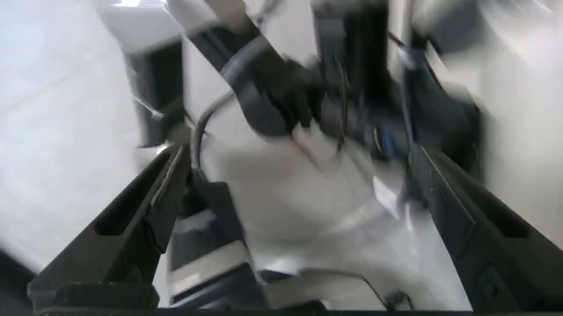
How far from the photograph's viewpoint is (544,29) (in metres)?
0.36

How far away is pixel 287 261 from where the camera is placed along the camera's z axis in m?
0.97

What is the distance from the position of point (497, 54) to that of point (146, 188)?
524mm

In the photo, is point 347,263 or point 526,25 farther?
point 347,263

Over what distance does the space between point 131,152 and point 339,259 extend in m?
0.67

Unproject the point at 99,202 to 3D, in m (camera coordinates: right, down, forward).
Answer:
(-0.455, 0.112, 0.719)

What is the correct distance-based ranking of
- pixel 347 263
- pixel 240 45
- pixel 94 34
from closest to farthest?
pixel 240 45 < pixel 94 34 < pixel 347 263

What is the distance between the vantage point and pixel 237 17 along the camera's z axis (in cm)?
30.1

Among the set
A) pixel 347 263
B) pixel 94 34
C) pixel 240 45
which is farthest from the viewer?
pixel 347 263

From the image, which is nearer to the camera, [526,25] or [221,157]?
[526,25]

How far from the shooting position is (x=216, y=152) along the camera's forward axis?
2.435 ft

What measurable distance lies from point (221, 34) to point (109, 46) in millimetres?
417

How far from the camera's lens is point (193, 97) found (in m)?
0.67

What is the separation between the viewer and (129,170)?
707mm

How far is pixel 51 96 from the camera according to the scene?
23.23 inches

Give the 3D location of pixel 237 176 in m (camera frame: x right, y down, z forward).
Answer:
(-0.120, 0.052, 0.791)

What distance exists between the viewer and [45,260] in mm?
729

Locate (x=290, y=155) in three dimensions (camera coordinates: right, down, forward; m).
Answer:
(0.028, -0.006, 0.817)

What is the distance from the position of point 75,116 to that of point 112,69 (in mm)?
132

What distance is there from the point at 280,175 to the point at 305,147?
11.0 cm

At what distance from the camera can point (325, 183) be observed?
0.90 m

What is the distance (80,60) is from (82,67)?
0.01 metres
